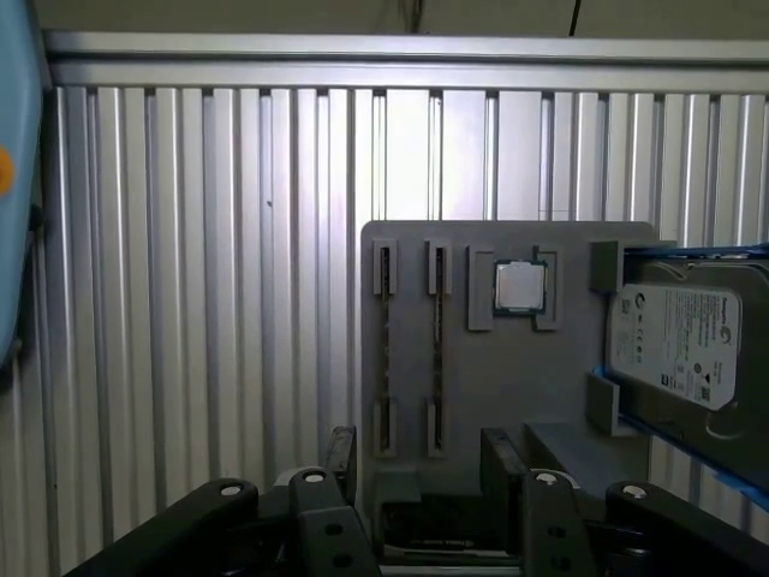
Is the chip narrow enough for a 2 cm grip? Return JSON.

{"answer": false}

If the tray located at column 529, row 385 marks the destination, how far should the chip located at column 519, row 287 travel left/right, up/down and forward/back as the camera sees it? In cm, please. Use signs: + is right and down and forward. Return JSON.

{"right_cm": 1.2, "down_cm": 6.9, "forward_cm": 1.6}

